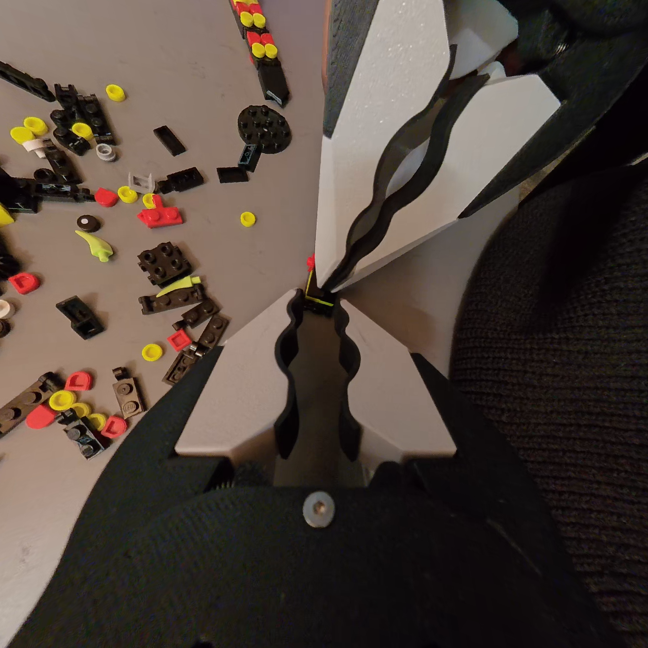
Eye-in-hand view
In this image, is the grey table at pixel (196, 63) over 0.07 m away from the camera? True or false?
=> true
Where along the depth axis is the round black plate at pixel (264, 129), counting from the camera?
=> Maybe 0.167 m.
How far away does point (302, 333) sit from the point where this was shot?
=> That's 0.150 m.
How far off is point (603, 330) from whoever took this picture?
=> 0.128 m.
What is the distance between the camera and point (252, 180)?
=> Roughly 0.161 m from the viewpoint.
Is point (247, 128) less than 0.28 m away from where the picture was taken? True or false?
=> true
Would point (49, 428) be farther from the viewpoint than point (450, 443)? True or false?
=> true
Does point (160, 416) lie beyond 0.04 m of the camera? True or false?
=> true
